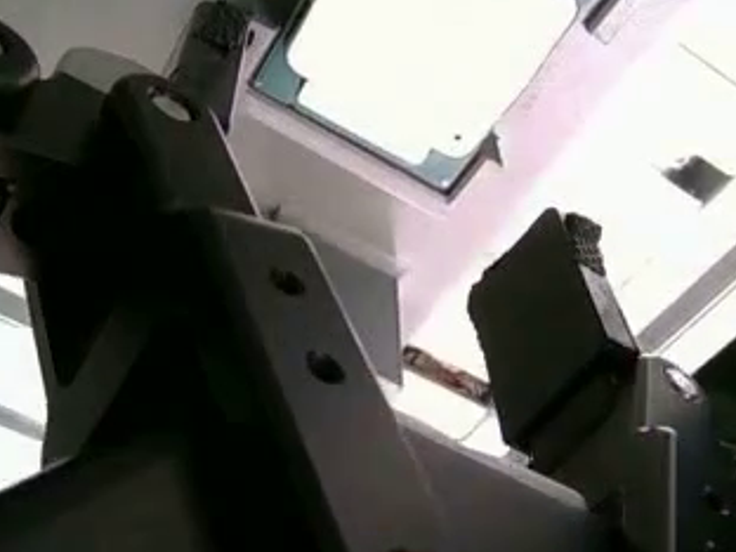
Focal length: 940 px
- the point at x=404, y=260-the point at x=218, y=272 closer to camera: The point at x=218, y=272
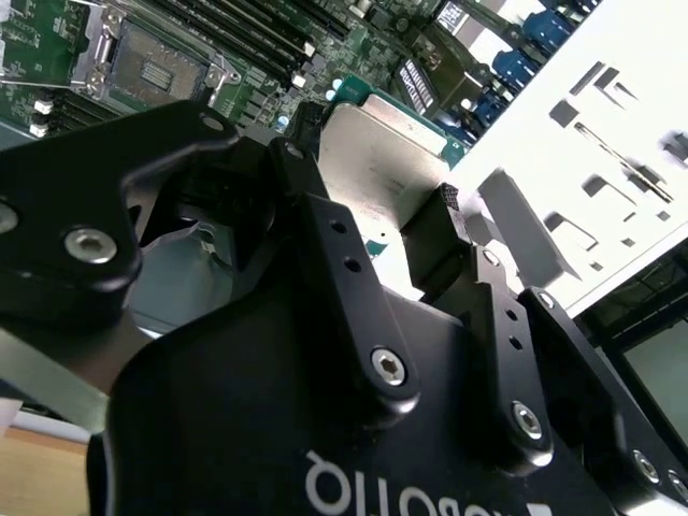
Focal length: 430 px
- the point at x=363, y=188-the point at x=333, y=88 closer to camera: The point at x=363, y=188
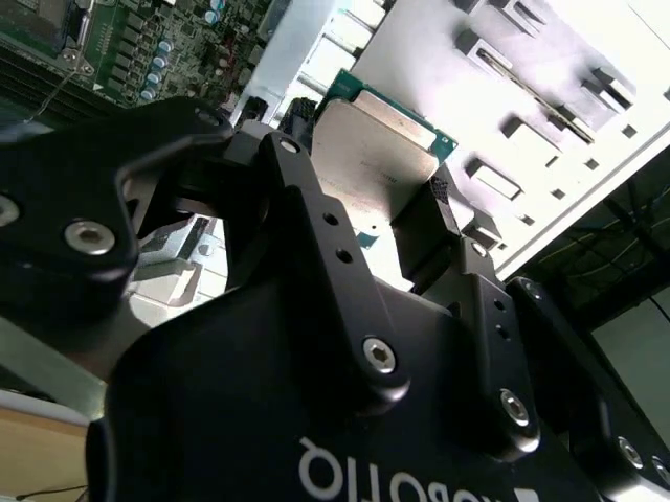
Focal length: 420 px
- the point at x=422, y=359-the point at x=634, y=226 closer to camera: The point at x=422, y=359
